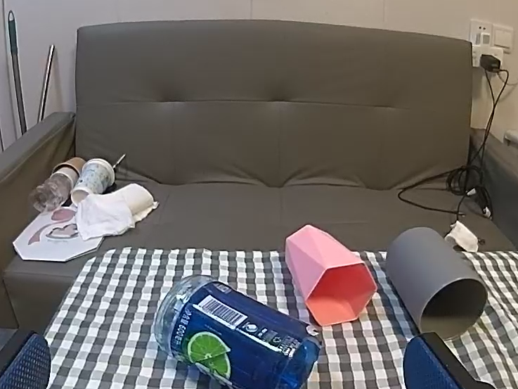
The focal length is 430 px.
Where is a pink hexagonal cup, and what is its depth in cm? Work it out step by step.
Position in the image: (337, 287)
Opposite edges: (298, 289), (359, 257)
Apparent size = sqrt((359 - 298)**2 + (289 - 257)**2) = 69 px
Real size ~ 6.0 cm
Depth = focal length * real size / apparent size = 430 * 6.0 / 69 = 37.4 cm
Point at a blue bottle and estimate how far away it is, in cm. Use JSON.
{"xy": [251, 347], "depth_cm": 27.2}
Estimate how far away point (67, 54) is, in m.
1.224
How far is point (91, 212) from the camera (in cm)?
96.4
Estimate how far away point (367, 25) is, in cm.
114.4
